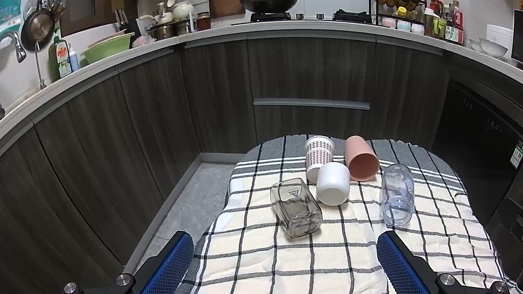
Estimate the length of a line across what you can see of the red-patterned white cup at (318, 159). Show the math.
Actual size ~ 6.1 cm
Edges: (305, 159), (333, 159)
Size in the image = 333 - 305 = 28 px
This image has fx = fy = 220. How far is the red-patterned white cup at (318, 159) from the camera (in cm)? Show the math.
Depth = focal length * actual size / size in the image = 220 * 6.1 / 28 = 47.9 cm
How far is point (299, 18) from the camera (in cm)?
90.3
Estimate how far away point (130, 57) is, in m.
0.622
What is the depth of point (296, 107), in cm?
108.9
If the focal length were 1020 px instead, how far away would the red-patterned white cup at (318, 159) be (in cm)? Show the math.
Depth = focal length * actual size / size in the image = 1020 * 6.1 / 28 = 222.2 cm
